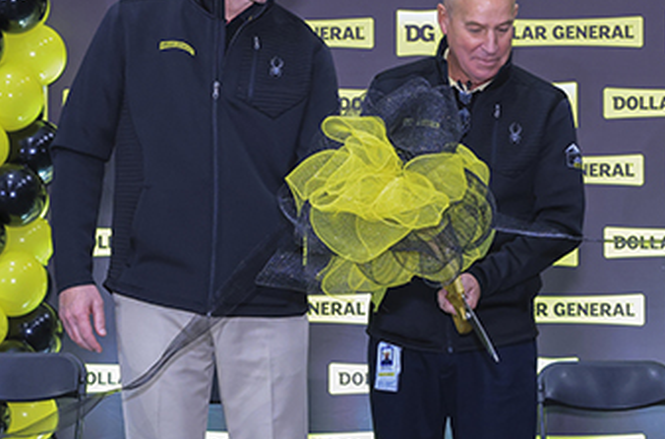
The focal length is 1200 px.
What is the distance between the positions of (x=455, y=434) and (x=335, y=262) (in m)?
0.77

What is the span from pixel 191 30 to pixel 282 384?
2.77 feet

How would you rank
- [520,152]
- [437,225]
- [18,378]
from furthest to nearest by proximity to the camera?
1. [18,378]
2. [520,152]
3. [437,225]

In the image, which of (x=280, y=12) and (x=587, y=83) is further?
(x=587, y=83)

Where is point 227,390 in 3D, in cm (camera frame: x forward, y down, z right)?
(276, 40, -24)

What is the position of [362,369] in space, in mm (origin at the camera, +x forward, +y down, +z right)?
(4934, 619, 126)

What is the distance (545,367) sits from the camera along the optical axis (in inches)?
184

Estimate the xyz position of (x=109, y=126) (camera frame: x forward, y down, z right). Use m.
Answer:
(2.83, -0.22, -0.52)

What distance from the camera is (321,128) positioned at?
275cm

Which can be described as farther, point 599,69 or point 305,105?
point 599,69

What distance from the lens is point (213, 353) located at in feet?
9.09

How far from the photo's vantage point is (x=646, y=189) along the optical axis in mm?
4917

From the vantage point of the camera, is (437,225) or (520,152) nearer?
(437,225)

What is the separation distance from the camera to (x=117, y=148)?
286 centimetres

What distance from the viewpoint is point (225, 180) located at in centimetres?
273

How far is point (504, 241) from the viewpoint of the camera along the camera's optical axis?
3102mm

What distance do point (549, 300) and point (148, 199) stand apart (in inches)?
100

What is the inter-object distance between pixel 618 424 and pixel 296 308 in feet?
8.17

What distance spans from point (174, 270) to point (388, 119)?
23.4 inches

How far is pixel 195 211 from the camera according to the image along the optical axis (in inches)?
107

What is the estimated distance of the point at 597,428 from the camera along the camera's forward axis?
486cm

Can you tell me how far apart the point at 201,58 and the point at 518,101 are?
2.88 feet

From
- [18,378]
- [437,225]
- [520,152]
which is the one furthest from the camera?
[18,378]
